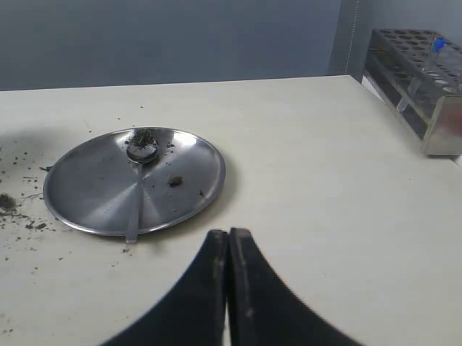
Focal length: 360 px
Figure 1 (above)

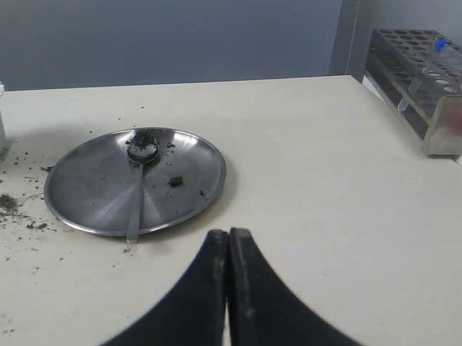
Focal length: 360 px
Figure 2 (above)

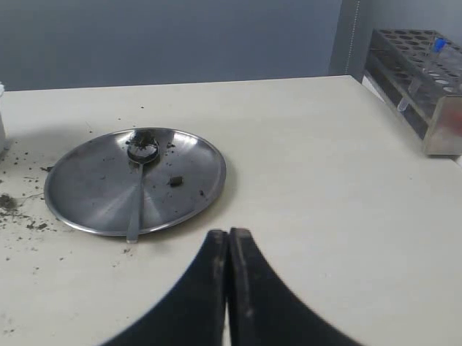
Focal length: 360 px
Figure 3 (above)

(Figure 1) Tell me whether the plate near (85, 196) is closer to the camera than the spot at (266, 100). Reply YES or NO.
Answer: YES
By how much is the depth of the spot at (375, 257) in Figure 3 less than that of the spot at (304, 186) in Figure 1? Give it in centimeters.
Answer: 8.5 cm
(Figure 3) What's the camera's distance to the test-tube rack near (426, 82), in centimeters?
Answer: 47.5 cm
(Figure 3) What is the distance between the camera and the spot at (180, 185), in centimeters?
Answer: 42.4 cm
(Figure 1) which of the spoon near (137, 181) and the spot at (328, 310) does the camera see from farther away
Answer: the spoon near (137, 181)
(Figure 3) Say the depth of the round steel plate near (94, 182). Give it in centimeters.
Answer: 42.8 cm
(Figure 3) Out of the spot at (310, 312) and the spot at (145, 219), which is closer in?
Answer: the spot at (310, 312)
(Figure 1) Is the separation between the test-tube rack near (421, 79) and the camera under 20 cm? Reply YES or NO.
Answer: NO
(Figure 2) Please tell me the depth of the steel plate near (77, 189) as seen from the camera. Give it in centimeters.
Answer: 41.3 cm
